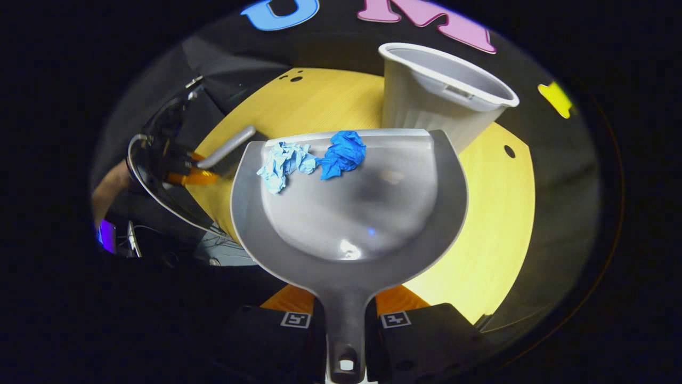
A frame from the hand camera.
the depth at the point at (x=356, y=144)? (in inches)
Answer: About 6.1 inches
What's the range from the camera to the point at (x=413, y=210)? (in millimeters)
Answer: About 136 millimeters
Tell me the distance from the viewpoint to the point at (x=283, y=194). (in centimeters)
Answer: About 15.1 centimeters
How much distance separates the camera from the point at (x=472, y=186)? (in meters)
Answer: About 0.249 meters
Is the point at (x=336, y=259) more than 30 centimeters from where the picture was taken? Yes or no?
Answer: No
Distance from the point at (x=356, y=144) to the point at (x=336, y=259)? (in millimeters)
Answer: About 117 millimeters
